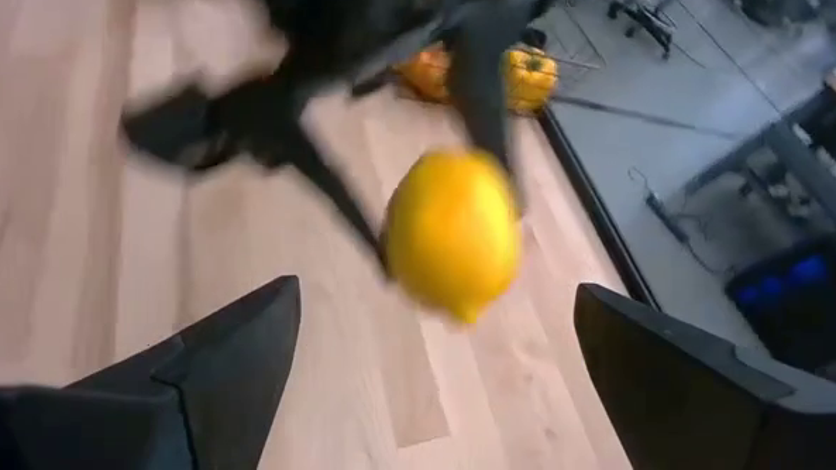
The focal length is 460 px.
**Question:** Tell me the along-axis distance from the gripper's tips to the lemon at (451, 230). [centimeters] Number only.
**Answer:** 4.3

